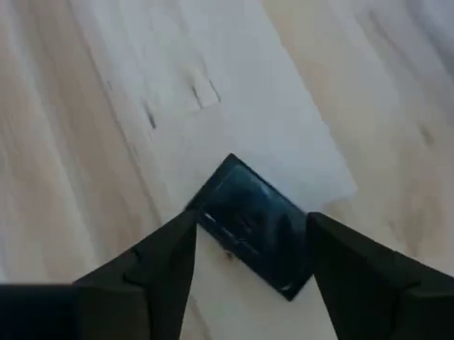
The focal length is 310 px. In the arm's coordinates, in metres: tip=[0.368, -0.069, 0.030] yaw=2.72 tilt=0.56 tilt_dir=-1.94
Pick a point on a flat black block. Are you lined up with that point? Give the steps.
Flat black block: pixel (253, 235)
Going straight down, the gripper lands at: (250, 225)
Offset right in the image ≈ 0.001 m
Offset up in the image ≈ -0.004 m
Image right, in the arm's axes = (cos(yaw), sin(yaw)) = (cos(2.72), sin(2.72)) = (-0.912, 0.409)
Image up, in the arm's axes = (-sin(yaw), cos(yaw)) = (-0.409, -0.912)
Move = offset right × image right + offset up × image up = 0.001 × (-0.912, 0.409) + (-0.004) × (-0.409, -0.912) = (0.001, 0.004) m
Goal = tip + move = (0.368, -0.069) + (0.001, 0.004) = (0.369, -0.065) m
Distance to move = √(0.001² + 0.004²) = 0.004 m
Lined up (within 0.02 m)? 0.004 < 0.02, so yes
